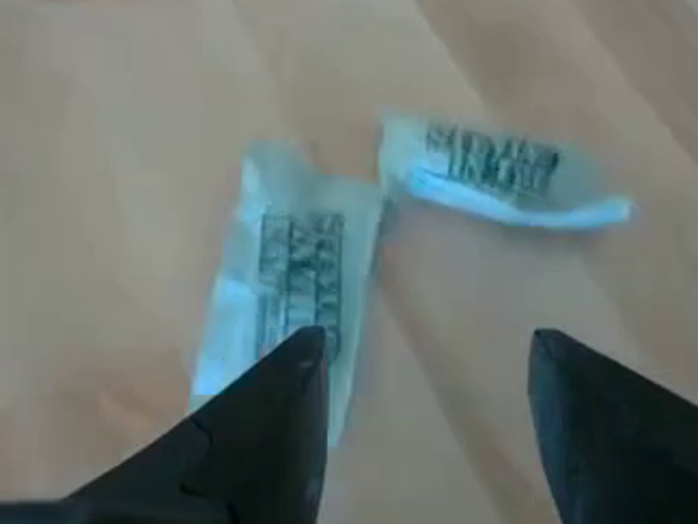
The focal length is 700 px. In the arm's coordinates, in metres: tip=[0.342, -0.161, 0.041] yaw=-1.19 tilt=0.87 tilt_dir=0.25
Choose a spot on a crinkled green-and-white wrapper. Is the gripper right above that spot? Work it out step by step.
Crinkled green-and-white wrapper: at (291, 283)
Where the gripper would land: (394, 415)
Offset right in the image ≈ -0.022 m
Offset up in the image ≈ 0.024 m
Image right, in the arm's axes = (cos(yaw), sin(yaw)) = (cos(-1.19), sin(-1.19)) = (0.372, -0.928)
Image up, in the arm's axes = (-sin(yaw), cos(yaw)) = (0.928, 0.372)
Move = offset right × image right + offset up × image up = -0.022 × (0.372, -0.928) + 0.024 × (0.928, 0.372) = (0.014, 0.029) m
New position = tip + move = (0.342, -0.161) + (0.014, 0.029) = (0.356, -0.132) m
Distance to move = √(0.014² + 0.029²) = 0.032 m
Lined up (within 0.02 m)? 0.032 ≥ 0.02, so no
